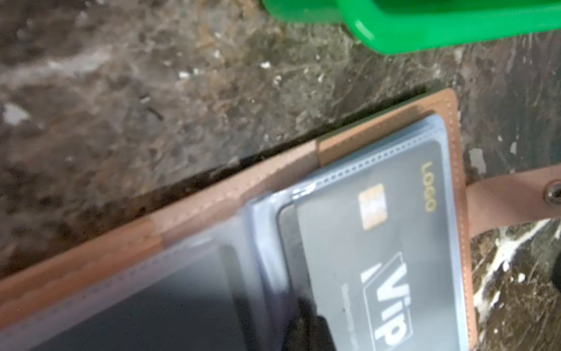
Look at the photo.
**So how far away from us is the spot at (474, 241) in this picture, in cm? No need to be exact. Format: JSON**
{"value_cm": 15}

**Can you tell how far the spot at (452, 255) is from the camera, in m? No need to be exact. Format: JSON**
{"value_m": 0.12}

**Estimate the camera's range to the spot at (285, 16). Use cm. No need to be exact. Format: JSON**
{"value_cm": 7}

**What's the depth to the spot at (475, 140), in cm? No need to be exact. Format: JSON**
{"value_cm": 14}

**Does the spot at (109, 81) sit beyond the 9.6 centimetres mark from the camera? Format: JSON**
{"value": false}

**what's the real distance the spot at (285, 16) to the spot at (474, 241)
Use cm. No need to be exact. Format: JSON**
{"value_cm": 13}

